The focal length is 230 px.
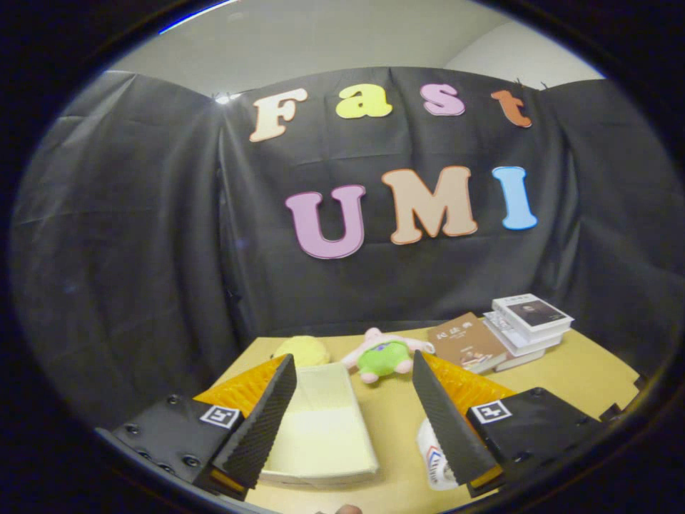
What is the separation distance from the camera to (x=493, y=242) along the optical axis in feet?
2.716

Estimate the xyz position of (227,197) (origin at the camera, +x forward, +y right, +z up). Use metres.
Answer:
(0.937, -0.519, 0.311)

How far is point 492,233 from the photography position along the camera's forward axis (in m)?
0.820

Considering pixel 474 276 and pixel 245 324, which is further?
pixel 245 324

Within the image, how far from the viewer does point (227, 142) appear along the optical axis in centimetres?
91.6

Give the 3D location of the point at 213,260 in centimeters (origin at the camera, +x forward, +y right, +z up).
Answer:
(90.4, -55.8, -1.1)

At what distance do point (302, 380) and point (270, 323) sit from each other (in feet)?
2.357

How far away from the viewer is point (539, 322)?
0.459 metres

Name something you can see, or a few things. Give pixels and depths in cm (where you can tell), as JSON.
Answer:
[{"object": "brown book", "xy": [465, 342], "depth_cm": 55.0}, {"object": "yellow plush", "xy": [302, 349], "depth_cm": 56.8}, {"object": "white shoe", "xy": [432, 457]}, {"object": "pale cream storage box", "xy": [323, 428], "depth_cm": 34.6}, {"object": "tan table", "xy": [580, 370]}]

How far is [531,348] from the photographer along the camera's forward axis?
420mm

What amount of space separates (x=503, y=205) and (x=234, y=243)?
1176 millimetres

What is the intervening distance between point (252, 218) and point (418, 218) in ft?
2.288

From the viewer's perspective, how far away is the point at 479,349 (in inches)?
19.12

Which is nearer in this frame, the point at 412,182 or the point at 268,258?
the point at 412,182

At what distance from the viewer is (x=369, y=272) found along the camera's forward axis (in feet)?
3.096

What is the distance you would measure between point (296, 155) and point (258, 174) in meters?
0.194

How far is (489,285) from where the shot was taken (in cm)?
85.9
